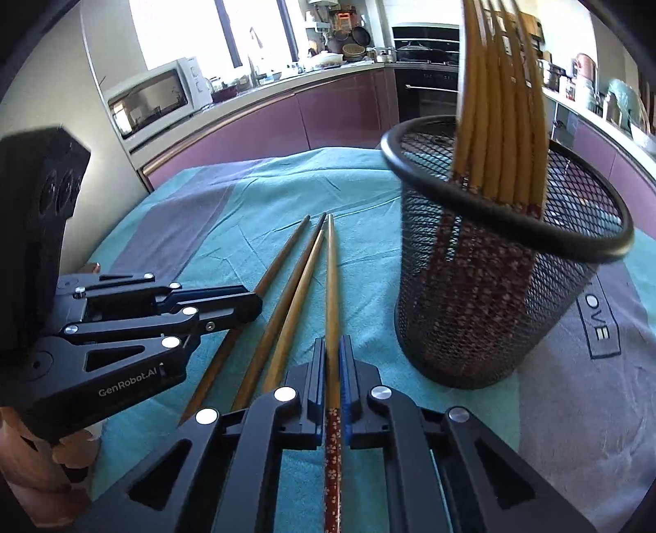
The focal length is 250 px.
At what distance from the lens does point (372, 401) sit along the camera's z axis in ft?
0.246

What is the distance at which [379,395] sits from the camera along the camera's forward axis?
0.076m

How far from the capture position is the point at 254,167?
0.298 metres

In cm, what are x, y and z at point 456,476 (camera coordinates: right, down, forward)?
(3.4, 5.2, 4.6)

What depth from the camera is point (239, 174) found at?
0.293 meters

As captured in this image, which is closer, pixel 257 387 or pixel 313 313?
pixel 257 387

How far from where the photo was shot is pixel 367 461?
90mm

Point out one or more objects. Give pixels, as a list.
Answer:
- black mesh cup (492, 308)
- microwave (152, 98)

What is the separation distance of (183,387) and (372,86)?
2172 millimetres

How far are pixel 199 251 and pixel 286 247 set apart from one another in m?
0.091

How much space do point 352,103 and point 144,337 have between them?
171.1 cm

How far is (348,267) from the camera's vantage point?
16.4cm

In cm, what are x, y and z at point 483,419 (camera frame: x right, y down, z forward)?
(7.2, 6.4, 8.9)

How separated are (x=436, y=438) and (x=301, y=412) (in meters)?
0.044

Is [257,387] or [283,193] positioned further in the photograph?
[283,193]

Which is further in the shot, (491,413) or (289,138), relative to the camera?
(289,138)

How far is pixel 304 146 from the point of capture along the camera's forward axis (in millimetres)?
1006

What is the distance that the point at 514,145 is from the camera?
67mm
